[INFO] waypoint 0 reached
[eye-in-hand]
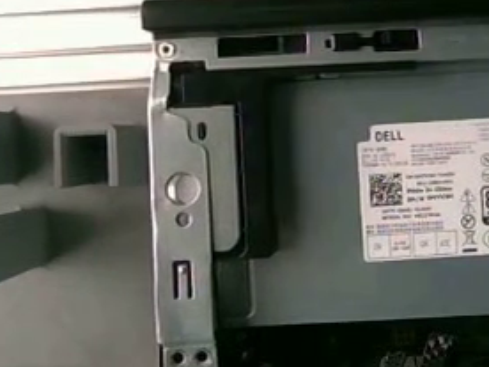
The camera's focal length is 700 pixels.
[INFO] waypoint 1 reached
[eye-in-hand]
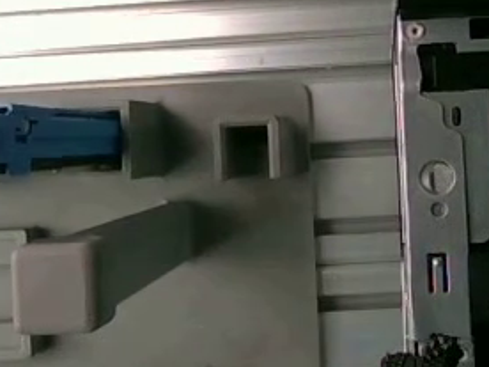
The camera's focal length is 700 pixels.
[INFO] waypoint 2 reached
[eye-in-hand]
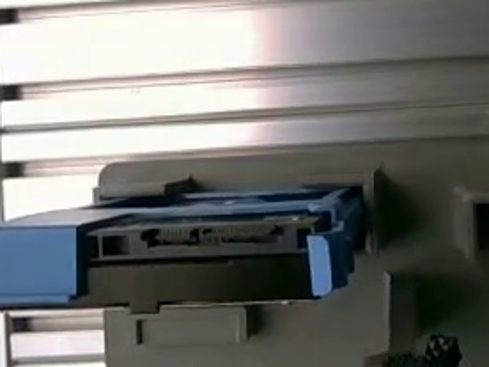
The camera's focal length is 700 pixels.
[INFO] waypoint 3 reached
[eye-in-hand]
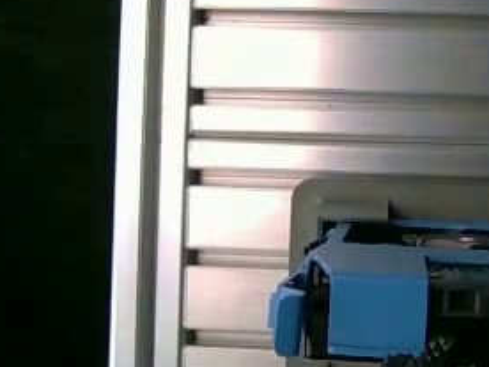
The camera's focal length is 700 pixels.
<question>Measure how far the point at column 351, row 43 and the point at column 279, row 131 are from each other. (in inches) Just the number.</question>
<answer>2.2</answer>
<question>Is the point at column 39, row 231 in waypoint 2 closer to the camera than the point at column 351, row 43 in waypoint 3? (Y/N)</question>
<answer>Y</answer>
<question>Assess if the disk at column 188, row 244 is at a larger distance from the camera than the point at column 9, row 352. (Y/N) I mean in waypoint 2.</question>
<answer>N</answer>
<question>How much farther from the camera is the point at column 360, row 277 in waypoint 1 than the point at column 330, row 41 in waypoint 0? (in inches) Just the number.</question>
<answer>6.4</answer>
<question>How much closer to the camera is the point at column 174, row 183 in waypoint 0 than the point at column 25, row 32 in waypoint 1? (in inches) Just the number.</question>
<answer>7.1</answer>
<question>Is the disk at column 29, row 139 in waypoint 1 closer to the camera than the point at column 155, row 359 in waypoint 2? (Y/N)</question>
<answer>Y</answer>
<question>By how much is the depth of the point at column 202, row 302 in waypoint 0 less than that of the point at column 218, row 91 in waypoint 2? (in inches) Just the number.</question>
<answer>5.8</answer>
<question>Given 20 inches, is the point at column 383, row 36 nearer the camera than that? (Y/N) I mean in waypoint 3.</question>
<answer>Y</answer>
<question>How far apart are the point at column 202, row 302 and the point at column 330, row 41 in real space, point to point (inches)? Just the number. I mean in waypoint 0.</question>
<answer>3.3</answer>
